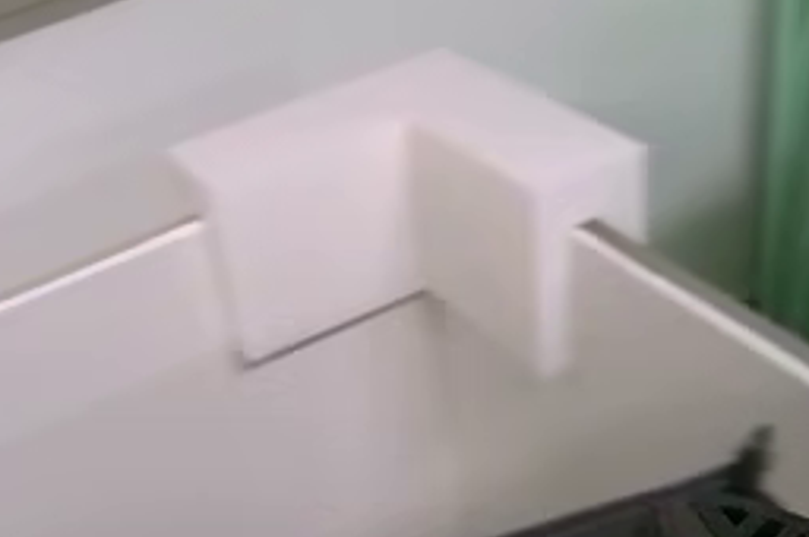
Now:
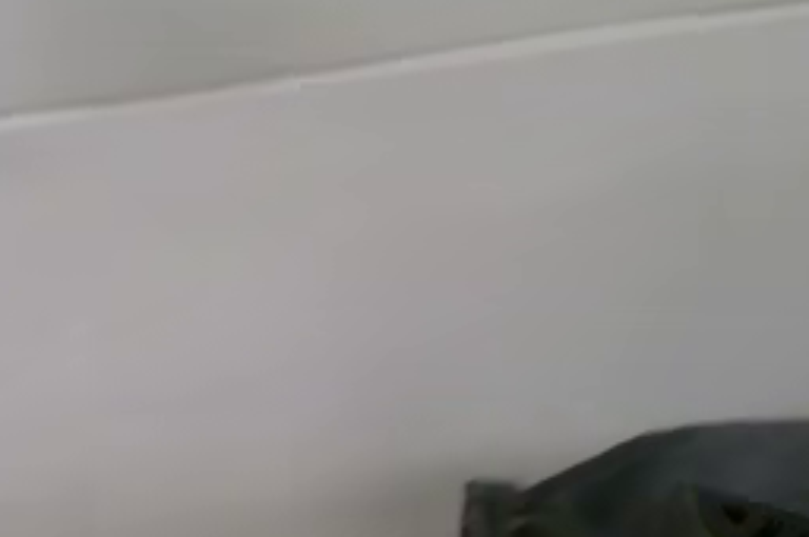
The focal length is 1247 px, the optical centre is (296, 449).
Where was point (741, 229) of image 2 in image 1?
out of view
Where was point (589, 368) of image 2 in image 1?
out of view
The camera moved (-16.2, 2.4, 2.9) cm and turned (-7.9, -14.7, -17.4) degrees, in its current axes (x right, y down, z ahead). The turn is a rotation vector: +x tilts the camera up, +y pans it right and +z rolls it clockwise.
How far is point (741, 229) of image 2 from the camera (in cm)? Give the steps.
Match in image 1: out of view, so can't triangulate
Depth by eye ~ 36.4 cm
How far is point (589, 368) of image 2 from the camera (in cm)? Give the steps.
Match in image 1: out of view, so can't triangulate
Depth by eye ~ 39.9 cm
